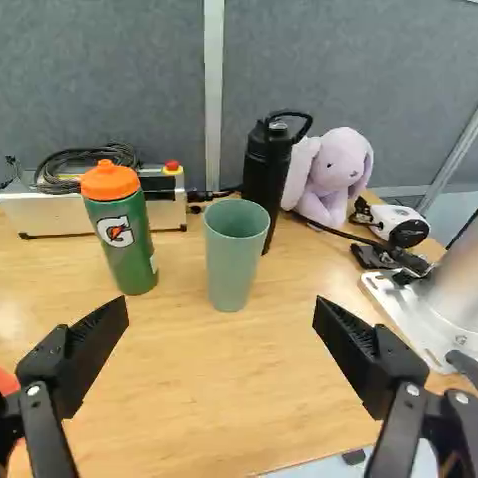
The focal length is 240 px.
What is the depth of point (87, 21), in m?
0.445
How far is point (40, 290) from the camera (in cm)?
40.8
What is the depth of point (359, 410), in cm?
29.1
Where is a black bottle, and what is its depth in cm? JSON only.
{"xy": [266, 163], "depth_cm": 35.3}
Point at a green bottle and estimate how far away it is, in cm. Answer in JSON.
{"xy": [111, 189], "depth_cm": 28.1}
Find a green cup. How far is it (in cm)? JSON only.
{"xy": [236, 223], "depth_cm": 35.9}
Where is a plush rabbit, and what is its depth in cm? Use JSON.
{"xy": [330, 164], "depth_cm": 48.0}
